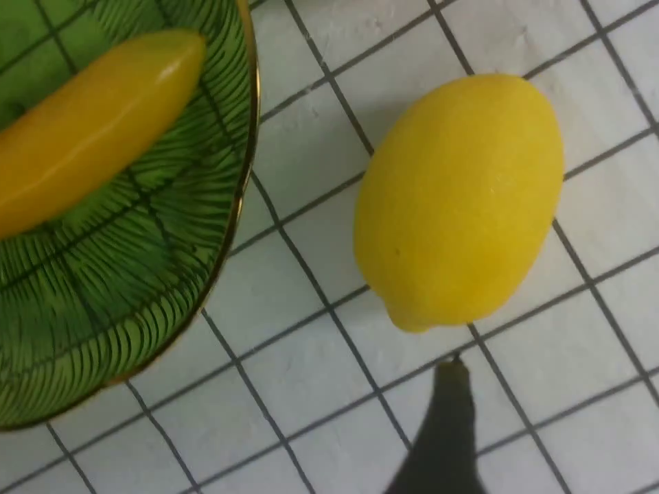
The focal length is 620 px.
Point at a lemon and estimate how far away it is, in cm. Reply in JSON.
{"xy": [462, 179], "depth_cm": 18.2}
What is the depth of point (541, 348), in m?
0.243
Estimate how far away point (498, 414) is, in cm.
25.0
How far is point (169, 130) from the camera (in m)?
0.263
